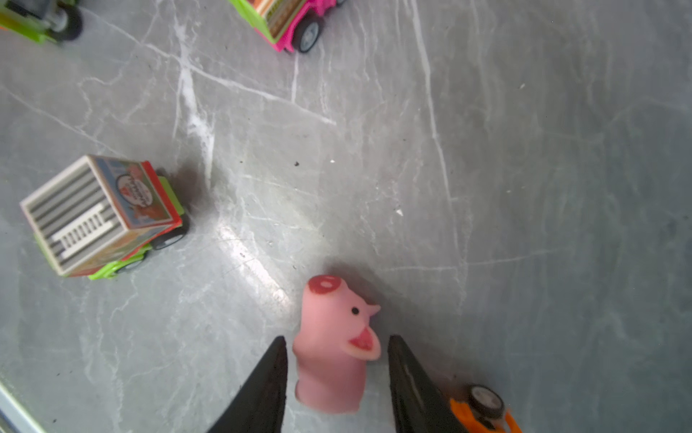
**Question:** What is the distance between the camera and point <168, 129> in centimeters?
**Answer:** 11.1 centimeters.

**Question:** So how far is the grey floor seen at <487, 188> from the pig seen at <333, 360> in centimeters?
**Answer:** 9.0 centimeters.

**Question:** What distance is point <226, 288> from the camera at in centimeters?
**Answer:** 11.3 centimeters.

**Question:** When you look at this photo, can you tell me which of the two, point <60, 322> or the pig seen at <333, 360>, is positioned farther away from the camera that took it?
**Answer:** Point <60, 322>.

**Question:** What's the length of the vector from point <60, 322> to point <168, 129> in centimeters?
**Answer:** 10.5 centimeters.

